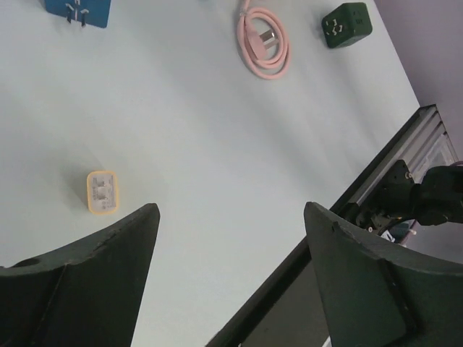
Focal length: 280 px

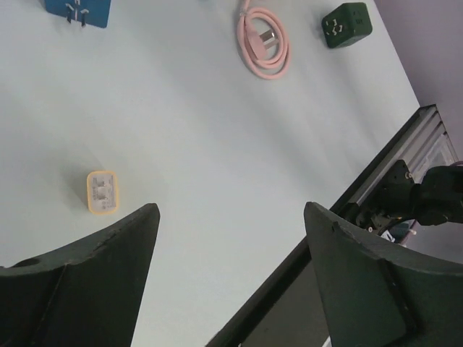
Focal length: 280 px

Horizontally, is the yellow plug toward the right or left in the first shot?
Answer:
left
